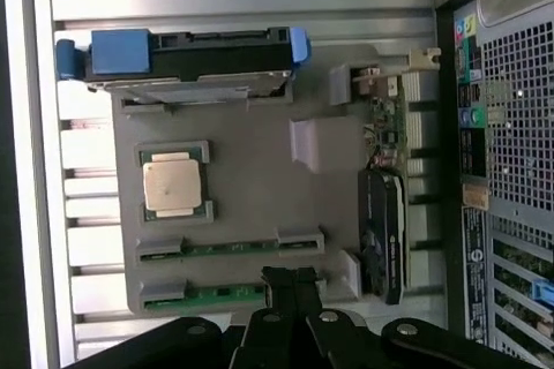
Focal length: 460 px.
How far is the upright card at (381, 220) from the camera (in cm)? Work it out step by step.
Actual span ≈ 9.3 cm
Opposite edges: (380, 167), (384, 301)
Span in the image = √((384 - 380)² + (301 - 167)²) = 134 px
Distance = focal length · actual span / span in the image = 460 · 9.3 / 134 = 31.9 cm
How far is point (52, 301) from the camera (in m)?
0.373
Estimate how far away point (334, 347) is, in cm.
9.4
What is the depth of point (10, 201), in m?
1.200
